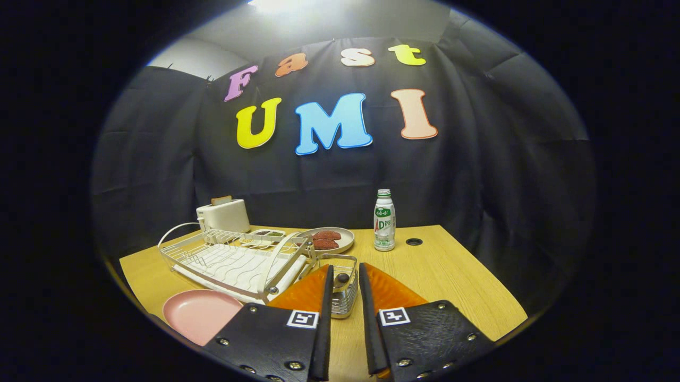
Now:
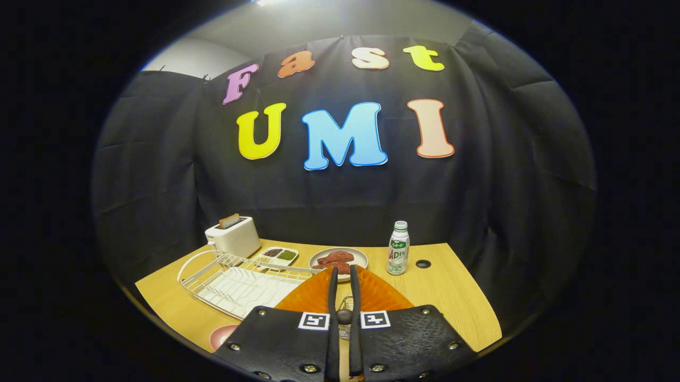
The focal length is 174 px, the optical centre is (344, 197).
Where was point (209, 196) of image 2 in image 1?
[206, 186]
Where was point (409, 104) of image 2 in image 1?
[392, 93]
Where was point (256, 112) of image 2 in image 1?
[254, 107]
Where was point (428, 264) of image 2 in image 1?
[419, 242]
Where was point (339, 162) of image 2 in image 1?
[327, 146]
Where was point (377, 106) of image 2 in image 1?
[362, 96]
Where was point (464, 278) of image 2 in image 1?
[460, 251]
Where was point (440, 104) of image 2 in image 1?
[421, 92]
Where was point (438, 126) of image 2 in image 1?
[420, 111]
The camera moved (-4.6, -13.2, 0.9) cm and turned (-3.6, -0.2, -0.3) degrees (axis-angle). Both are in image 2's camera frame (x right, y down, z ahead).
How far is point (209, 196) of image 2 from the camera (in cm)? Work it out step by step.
Match in image 1: (206, 186)
Lens distortion: too large to triangulate
Depth ≈ 86.2 cm
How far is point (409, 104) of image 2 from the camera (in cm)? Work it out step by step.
Match in image 1: (392, 93)
Lens distortion: too large to triangulate
Depth ≈ 58.0 cm
